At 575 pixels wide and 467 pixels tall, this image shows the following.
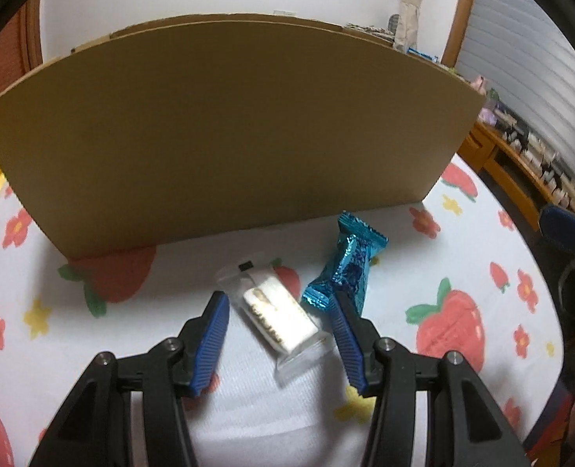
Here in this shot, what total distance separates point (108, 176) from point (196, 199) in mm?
49

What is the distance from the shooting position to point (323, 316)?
0.429ft

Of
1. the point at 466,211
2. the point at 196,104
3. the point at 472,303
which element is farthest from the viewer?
the point at 466,211

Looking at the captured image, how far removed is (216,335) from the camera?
9.6 centimetres

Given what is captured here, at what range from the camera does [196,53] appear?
60mm

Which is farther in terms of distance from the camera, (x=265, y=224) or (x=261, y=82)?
(x=265, y=224)

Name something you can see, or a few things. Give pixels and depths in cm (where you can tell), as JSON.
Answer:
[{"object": "open brown cardboard box", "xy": [219, 132], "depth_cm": 9.2}, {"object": "clear-wrapped white snack bar", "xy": [278, 320]}, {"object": "strawberry-print white cloth", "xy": [459, 289], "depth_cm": 15.5}]

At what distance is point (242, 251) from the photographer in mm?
149

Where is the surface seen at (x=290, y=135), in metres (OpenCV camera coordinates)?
(0.001, -0.045, 0.105)

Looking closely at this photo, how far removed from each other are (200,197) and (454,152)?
194mm

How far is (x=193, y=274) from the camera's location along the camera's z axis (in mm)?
135

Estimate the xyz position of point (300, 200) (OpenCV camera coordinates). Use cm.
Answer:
(0.8, -2.0, 15.1)

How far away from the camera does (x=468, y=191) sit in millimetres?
250

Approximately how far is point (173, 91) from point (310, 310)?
0.127 metres

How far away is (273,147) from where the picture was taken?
10.9cm

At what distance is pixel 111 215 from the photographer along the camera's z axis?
0.105 m

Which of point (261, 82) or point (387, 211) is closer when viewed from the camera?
point (261, 82)

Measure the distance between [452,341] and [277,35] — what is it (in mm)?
199
